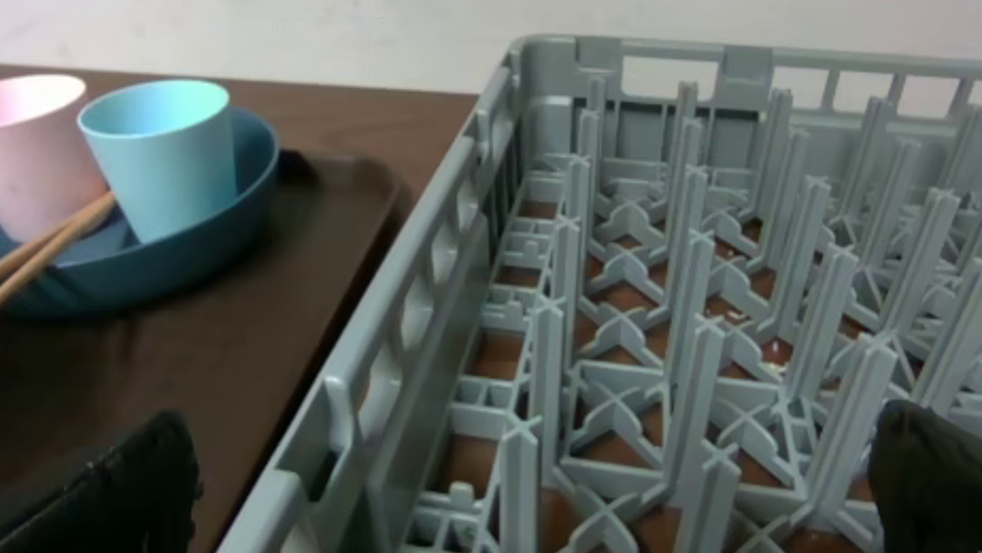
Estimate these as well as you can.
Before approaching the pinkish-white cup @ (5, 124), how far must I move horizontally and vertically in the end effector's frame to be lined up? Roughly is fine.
You'd move 27 centimetres left and 3 centimetres down.

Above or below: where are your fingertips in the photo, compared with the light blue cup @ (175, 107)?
The fingertips appear below the light blue cup @ (175, 107) in the photo.

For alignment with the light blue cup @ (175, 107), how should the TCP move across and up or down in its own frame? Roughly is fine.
Shift 20 centimetres left and 4 centimetres down.

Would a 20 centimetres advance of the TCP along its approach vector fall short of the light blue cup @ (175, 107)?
yes

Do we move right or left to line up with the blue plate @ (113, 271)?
The blue plate @ (113, 271)? left.

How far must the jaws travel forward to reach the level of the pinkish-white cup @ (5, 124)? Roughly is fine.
About 27 centimetres, forward only.

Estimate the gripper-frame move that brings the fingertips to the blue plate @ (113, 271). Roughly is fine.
It's 20 centimetres left, 9 centimetres down and 22 centimetres forward.

